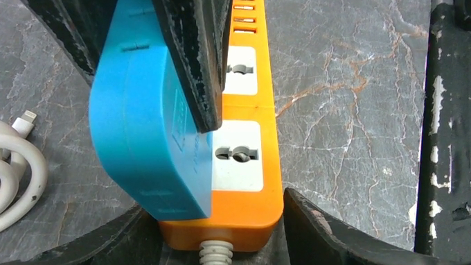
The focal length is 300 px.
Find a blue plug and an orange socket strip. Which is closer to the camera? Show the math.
Blue plug: at (153, 149), depth ≈ 6.1 cm
Orange socket strip: at (246, 210), depth ≈ 11.0 cm
Comparison: 6.1 < 11.0
Closer to the camera: blue plug
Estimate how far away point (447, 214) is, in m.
0.15
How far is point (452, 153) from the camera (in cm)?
17.0
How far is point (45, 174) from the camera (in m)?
0.14
